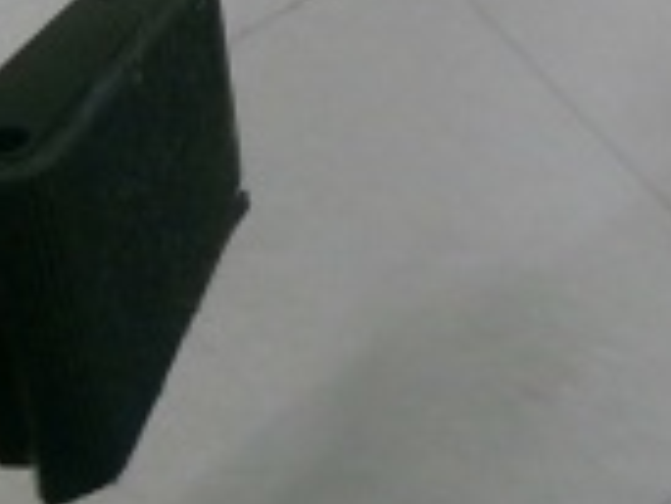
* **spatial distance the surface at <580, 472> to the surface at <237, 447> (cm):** 4.3
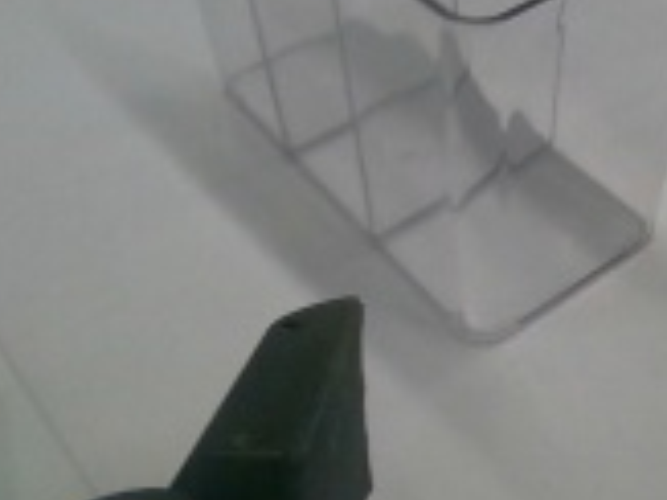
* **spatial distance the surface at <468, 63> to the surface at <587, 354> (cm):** 8.2
